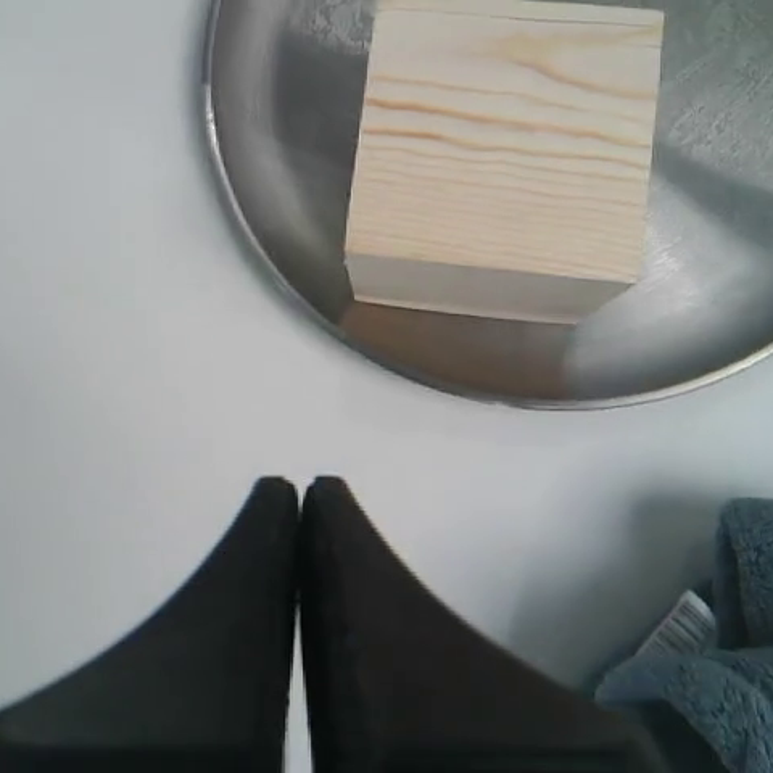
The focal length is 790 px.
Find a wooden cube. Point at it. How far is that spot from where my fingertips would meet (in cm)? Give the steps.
Where the fingertips would meet: at (298, 576), depth ~ 12.0 cm
Wooden cube: at (503, 168), depth ~ 22.1 cm
Ahead = object depth - fingertip depth = 22.1 - 12.0 = 10.1 cm
Right of the fingertips ~ 5.8 cm
Down from the fingertips ~ -8.5 cm
Distance = sqrt(ahead**2 + right**2 + down**2) = sqrt(10.1**2 + 5.8**2 + (-8.5)**2) = 14.4 cm
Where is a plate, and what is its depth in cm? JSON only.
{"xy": [717, 301], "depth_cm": 28.2}
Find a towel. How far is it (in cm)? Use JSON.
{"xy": [735, 696], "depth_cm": 19.6}
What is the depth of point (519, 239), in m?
0.218
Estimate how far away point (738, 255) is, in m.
0.284
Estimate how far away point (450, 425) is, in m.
0.292
